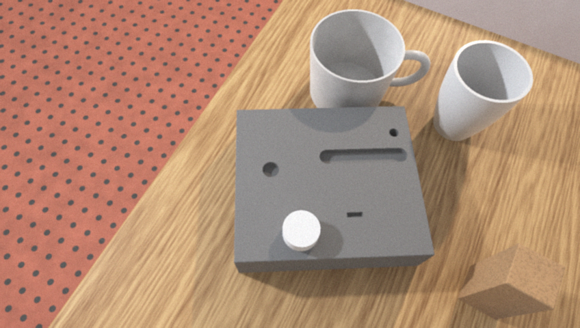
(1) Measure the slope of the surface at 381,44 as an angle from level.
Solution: about 86°
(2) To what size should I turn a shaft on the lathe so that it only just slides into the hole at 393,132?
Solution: about 10 millimeters
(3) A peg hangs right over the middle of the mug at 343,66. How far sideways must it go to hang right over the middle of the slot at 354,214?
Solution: about 171 millimeters
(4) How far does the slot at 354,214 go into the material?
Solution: about 5 millimeters
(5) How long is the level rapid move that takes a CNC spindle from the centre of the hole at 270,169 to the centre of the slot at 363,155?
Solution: about 91 millimeters
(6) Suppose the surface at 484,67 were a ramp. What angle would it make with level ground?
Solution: about 85°
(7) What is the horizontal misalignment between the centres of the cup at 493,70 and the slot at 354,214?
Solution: about 182 millimeters
